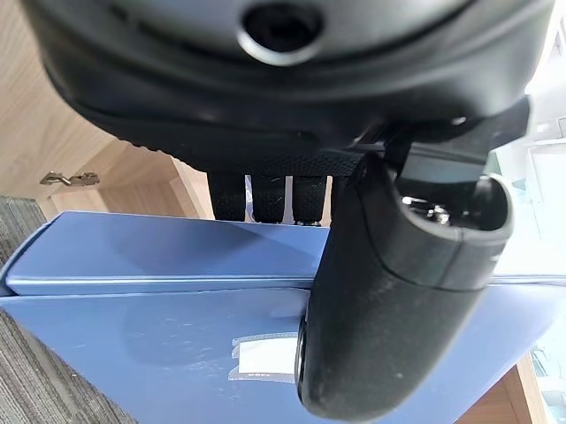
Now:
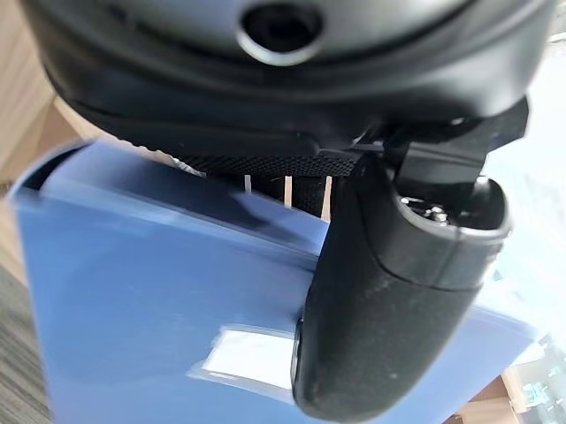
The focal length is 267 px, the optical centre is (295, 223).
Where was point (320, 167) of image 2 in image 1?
on the gripper
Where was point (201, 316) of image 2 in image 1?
[261, 322]
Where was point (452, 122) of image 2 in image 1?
on the gripper
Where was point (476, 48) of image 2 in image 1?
on the gripper
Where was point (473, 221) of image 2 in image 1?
on the gripper
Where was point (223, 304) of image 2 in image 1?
[287, 314]
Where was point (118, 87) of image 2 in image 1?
on the gripper
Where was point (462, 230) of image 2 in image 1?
on the gripper
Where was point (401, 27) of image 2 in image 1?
on the gripper
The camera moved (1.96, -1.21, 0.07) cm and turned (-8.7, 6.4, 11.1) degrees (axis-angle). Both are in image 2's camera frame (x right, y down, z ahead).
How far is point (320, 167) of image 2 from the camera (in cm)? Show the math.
Match in image 1: it moves with the camera, so can't triangulate
Depth by eye ≈ 8.7 cm
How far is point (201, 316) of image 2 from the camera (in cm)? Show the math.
Match in image 1: (261, 322)
Lens distortion: small
Without the rotation = (261, 322) rotated by (8.7, -6.4, -11.1) degrees = (248, 287)
Parallax in x = 248 - 201 = 47 px
Pixels from centre = 248 - 295 = -47 px
Depth = (focal length · move right - pixels from centre · move ahead) / parallax = (267 · 1.96 - (-47) · 0.07) / 47 = (523.32 - (-3.29)) / 47 = 526.61 / 47 = 11.2 cm
